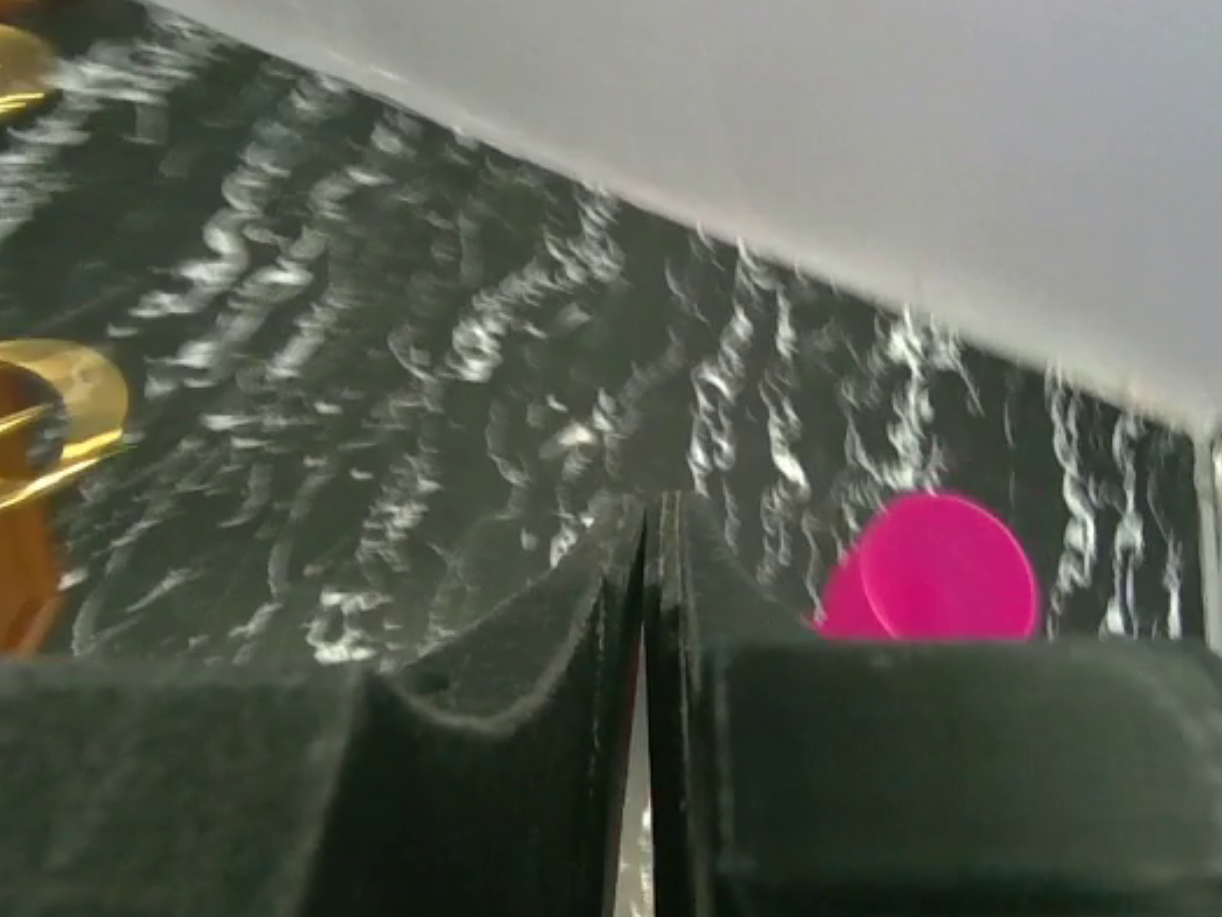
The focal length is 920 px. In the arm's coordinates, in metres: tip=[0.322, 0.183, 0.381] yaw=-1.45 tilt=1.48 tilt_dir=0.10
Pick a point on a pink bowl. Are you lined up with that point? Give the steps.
Pink bowl: at (938, 570)
Going straight down, the gripper lands at: (493, 853)
Offset right in the image ≈ 0.186 m
Offset up in the image ≈ 0.106 m
Image right, in the arm's axes = (cos(yaw), sin(yaw)) = (cos(-1.45), sin(-1.45)) = (0.121, -0.993)
Image up, in the arm's axes = (-sin(yaw), cos(yaw)) = (0.993, 0.121)
Move = offset right · image right + offset up · image up = 0.186 · (0.121, -0.993) + 0.106 · (0.993, 0.121) = (0.128, -0.172) m
Goal = tip + move = (0.322, 0.183) + (0.128, -0.172) = (0.450, 0.011) m
Length of the move = √(0.128² + (-0.172)²) = 0.214 m
Lined up (within 0.02 m)? 0.214 ≥ 0.02, so no
